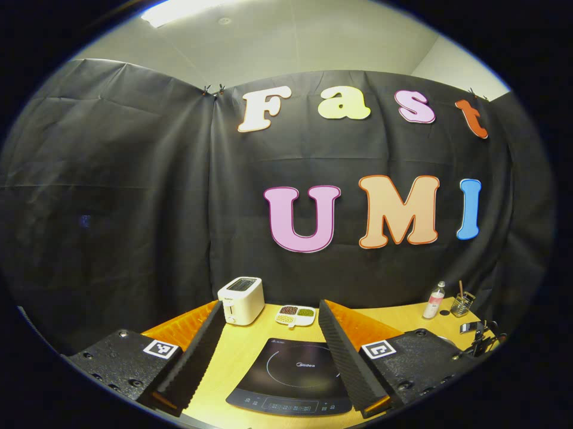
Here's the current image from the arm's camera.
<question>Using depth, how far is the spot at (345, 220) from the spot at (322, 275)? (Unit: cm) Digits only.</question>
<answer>30.3</answer>
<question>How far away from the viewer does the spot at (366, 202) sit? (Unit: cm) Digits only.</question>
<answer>77.6</answer>
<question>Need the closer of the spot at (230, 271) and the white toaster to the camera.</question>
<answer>white toaster</answer>
